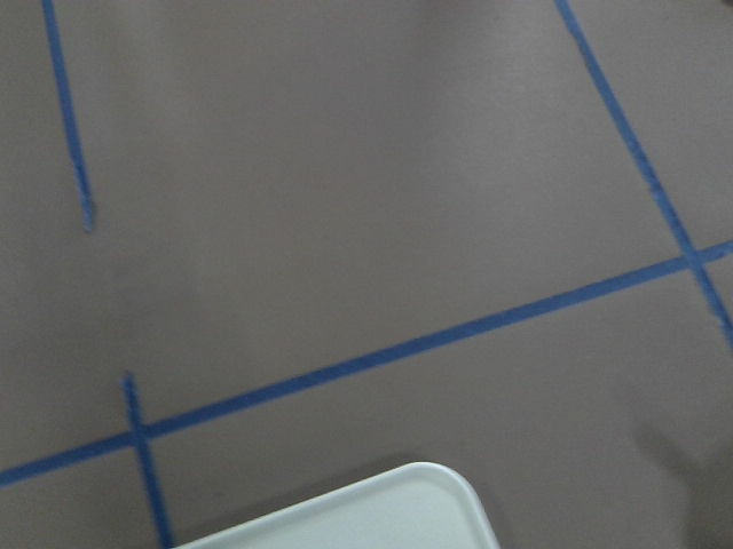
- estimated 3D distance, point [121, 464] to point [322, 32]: 34.9 centimeters.
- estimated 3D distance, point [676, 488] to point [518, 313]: 14.6 centimeters.
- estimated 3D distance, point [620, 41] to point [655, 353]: 24.3 centimeters.
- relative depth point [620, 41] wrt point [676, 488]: 7.9 centimeters.
